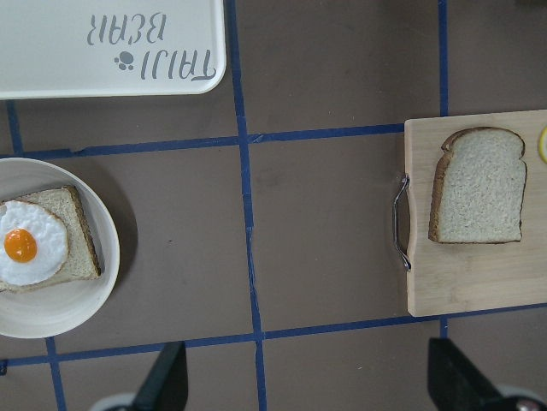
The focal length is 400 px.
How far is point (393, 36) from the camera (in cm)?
44.5
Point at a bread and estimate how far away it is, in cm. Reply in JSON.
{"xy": [479, 181], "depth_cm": 45.4}
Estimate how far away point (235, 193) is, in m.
0.458
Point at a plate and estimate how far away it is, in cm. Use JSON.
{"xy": [48, 312], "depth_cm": 45.2}
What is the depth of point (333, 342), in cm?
49.7
